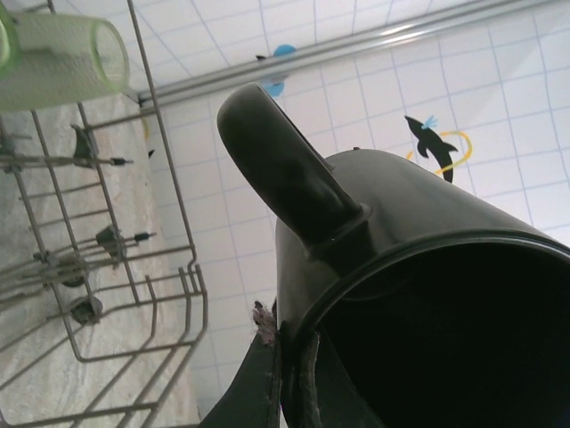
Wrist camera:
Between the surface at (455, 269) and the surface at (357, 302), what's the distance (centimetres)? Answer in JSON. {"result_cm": 4.2}
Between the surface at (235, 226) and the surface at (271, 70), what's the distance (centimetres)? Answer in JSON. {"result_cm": 32.6}
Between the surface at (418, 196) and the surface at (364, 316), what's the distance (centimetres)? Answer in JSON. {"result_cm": 7.5}
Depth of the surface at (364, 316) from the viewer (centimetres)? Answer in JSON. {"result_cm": 14.5}
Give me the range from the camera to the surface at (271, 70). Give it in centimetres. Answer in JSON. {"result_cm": 71.0}
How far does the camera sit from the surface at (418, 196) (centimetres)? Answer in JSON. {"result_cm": 8.6}
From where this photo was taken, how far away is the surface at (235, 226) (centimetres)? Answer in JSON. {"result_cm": 73.5}
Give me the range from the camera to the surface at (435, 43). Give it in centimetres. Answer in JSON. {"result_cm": 69.8}
